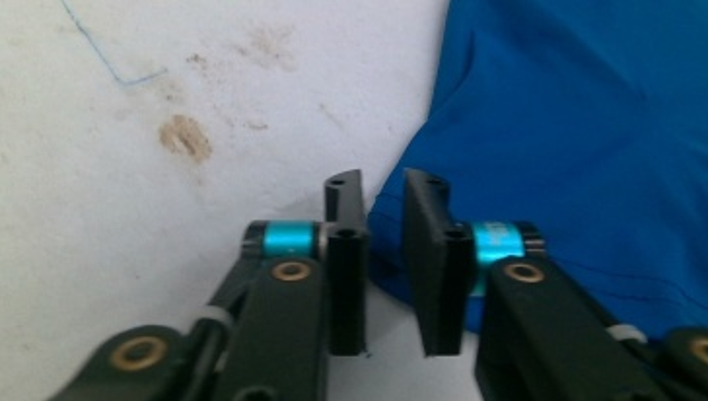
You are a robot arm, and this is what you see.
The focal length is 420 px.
In the real scene, the blue sleeve at (391, 236) and the surface at (234, 51) are separated by 80 mm, point to point.
Depth-wise, of the blue sleeve at (391, 236) and the surface at (438, 213), the nearer is the surface at (438, 213).
Relative to the camera, the surface at (127, 86) sits at a depth of 120 mm.
The estimated depth of the surface at (668, 228) from the camera is 143 mm.
Looking at the surface at (234, 51) and the surface at (389, 228), the one further back is the surface at (234, 51).
The Euclidean distance from the surface at (668, 228) to the surface at (304, 98) measures 129 mm.
